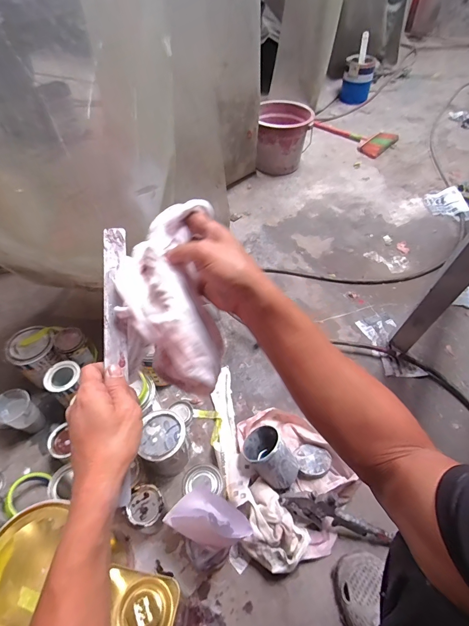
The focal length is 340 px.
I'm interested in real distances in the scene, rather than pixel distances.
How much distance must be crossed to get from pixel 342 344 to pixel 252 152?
92.4cm

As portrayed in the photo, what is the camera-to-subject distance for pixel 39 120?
490 mm

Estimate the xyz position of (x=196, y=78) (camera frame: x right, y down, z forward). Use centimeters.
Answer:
(-9.6, -58.7, 84.1)

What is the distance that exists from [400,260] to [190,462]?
935 millimetres

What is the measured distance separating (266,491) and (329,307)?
0.56 meters

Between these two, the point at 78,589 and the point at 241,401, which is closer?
the point at 78,589

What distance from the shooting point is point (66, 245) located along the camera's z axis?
0.60 m

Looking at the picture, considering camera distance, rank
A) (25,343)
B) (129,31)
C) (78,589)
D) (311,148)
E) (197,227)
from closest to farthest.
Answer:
(78,589), (197,227), (129,31), (25,343), (311,148)

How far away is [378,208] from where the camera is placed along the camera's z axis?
1.41 metres

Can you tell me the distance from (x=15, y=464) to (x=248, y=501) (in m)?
0.54

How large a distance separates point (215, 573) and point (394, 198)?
1430mm

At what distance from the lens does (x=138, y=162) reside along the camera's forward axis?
0.56 m

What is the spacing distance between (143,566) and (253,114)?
136.9cm

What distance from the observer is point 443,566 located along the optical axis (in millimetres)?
252

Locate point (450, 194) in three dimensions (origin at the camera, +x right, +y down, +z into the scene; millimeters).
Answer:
(878, -480, 1368)

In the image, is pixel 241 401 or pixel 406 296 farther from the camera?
pixel 406 296

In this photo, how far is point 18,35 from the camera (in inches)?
17.42

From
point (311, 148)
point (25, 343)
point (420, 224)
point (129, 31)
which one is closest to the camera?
point (129, 31)

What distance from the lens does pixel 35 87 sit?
473mm

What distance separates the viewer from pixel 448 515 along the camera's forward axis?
248 mm

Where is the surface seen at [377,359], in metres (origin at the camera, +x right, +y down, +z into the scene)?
(0.381, 0.123, 0.896)

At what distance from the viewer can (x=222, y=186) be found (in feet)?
3.53
